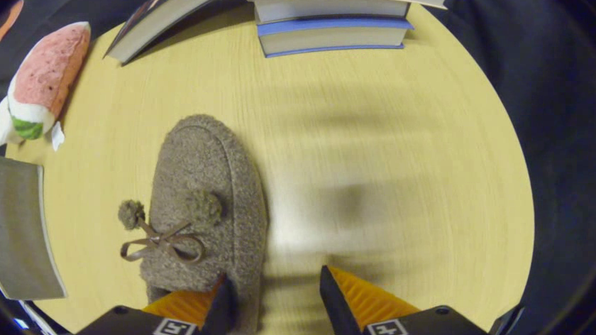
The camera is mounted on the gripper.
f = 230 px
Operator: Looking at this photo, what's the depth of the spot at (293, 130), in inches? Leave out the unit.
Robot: 7.6
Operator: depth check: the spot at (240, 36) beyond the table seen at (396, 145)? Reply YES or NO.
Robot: YES
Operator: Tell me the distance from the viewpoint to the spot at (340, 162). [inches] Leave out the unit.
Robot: 7.1
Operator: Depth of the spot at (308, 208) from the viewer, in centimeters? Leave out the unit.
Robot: 17.2
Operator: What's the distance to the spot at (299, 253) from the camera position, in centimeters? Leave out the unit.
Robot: 16.2
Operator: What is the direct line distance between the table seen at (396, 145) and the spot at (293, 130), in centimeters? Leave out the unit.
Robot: 8.9
